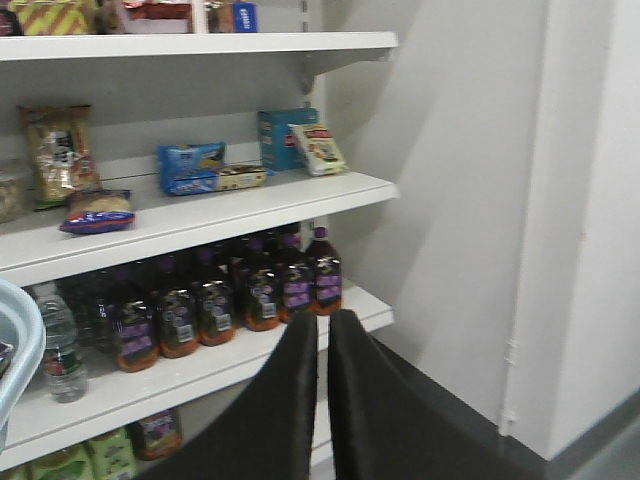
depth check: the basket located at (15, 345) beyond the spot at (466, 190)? no
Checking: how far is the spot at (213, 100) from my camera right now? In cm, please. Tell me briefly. The distance between the lens and the spot at (213, 100) is 122.4 centimetres.
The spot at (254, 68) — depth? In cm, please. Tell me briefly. The distance from the camera to the spot at (254, 68) is 126.7 centimetres.
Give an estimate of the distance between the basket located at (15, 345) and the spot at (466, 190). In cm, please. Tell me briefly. Going straight from the basket located at (15, 345) to the spot at (466, 190) covers 103.5 centimetres.
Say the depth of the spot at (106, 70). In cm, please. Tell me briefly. From the lens, the spot at (106, 70) is about 106.6 centimetres away.
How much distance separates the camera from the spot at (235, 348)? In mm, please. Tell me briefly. The camera sees the spot at (235, 348) at a depth of 1063 millimetres.
